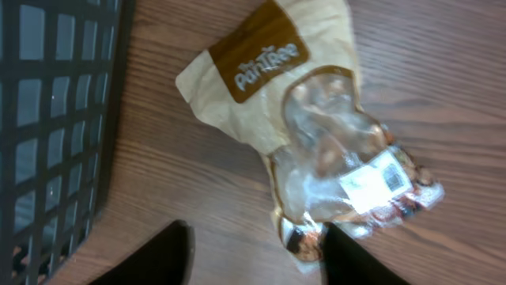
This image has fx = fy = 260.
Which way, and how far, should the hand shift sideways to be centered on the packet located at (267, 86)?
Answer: 11 millimetres right.
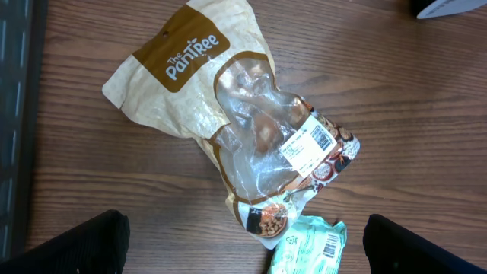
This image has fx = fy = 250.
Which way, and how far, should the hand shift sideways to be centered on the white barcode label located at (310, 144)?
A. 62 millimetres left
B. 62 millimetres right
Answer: B
